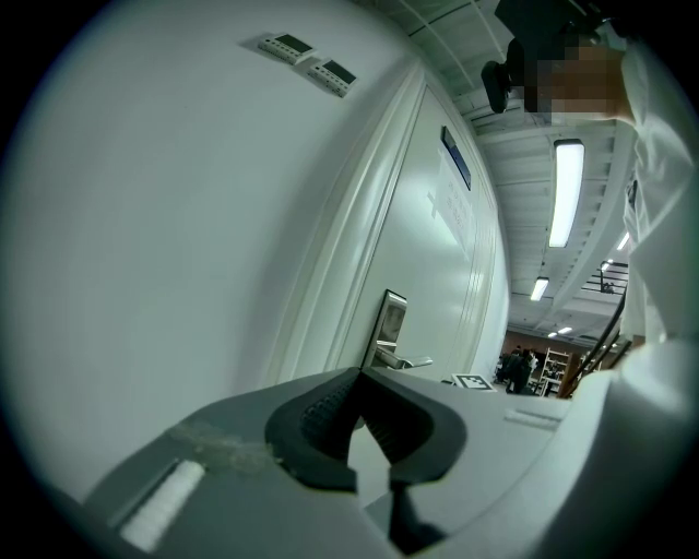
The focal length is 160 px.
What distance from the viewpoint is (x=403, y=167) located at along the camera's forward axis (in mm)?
316

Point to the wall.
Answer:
(165, 219)

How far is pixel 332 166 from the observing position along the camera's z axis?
216 millimetres

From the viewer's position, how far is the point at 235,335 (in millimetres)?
167

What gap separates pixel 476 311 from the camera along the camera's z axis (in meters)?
0.744

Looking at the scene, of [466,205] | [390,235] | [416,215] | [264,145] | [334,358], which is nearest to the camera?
[264,145]

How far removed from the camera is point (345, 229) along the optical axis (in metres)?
0.232

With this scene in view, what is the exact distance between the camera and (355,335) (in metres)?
0.285

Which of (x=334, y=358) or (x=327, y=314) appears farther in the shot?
(x=334, y=358)

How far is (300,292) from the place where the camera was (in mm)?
205

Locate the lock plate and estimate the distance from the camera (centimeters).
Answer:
(390, 322), 32.4 centimeters

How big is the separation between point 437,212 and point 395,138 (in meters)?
0.228

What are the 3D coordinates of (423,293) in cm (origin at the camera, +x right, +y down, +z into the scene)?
(18.3, 3.0, 40.5)

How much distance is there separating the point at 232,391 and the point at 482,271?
1045mm

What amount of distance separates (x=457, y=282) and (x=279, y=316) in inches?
22.83

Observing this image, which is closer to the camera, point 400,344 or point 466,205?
point 400,344

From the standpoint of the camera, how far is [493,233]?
0.867 m

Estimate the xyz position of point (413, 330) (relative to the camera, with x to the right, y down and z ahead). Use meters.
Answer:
(0.157, 0.126, 0.399)

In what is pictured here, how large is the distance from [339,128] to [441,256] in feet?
1.343
